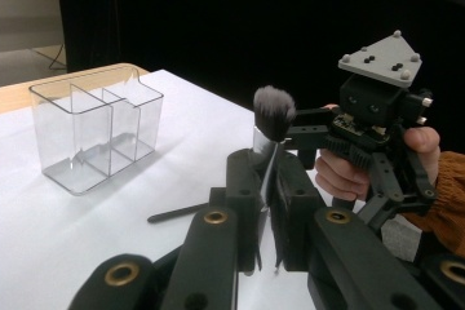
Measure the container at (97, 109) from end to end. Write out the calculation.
Physical size: about 13.2 cm
Edges: (38, 144), (159, 117)
Apparent size = sqrt((159 - 38)^2 + (144 - 117)^2) = 124 px
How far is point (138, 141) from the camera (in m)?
0.34
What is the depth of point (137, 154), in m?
0.35
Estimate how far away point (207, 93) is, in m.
0.59
